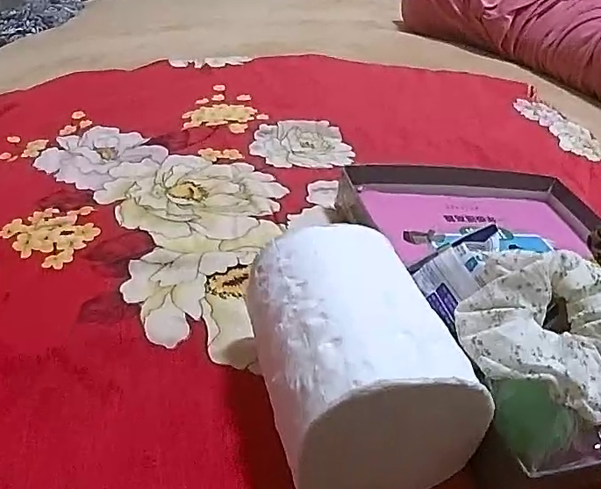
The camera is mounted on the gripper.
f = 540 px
Estimate how far from the lens pixel 251,2 is. No need to be exact.
=> 143 cm.
Estimate how far from the lens pixel 257,56 is. No need to be exact.
=> 87 cm.
Estimate how far from the lens pixel 350,379 is. No need to be exact.
=> 20 cm.
Estimate how far from the lens pixel 73,364 is. No need to be exact.
=> 29 cm.
Estimate how far from the lens pixel 57,54 is. No need to be exact.
=> 95 cm.
Estimate how far from the lens pixel 246,273 is. No need to be exact.
=> 36 cm.
